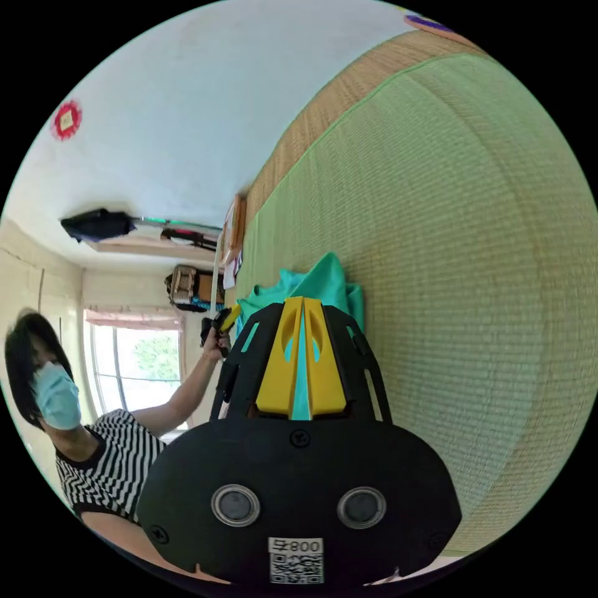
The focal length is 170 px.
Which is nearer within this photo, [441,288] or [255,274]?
[441,288]

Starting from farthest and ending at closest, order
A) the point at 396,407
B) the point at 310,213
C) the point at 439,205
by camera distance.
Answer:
the point at 310,213, the point at 396,407, the point at 439,205

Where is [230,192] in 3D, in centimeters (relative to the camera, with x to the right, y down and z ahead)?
(-49.1, -78.0, 100.5)

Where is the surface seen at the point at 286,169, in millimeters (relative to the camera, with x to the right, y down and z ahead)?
(-55, -517, 547)

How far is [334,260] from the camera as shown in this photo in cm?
27.0

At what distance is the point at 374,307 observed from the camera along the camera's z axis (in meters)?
0.253

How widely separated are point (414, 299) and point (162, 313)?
370.0cm

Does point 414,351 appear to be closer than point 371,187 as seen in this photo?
Yes

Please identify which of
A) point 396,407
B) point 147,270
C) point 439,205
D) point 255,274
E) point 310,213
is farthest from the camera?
point 147,270

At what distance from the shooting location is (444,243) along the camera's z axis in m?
0.162

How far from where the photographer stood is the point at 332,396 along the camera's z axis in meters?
0.064

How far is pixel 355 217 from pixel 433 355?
0.845ft

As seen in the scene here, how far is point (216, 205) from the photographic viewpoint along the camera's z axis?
3.714 feet

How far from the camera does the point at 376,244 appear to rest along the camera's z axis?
252mm

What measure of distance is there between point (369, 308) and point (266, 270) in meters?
0.463

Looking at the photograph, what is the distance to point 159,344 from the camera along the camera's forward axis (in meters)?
2.823

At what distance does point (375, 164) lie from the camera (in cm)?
24.1

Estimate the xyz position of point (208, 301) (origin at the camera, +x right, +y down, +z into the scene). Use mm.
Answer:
(-1526, -66, 2666)

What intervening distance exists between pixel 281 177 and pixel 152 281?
3409 mm

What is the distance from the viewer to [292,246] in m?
0.481

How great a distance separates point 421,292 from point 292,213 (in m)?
0.436

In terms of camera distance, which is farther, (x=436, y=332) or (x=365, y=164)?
(x=365, y=164)

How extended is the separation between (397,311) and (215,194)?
1.341 metres
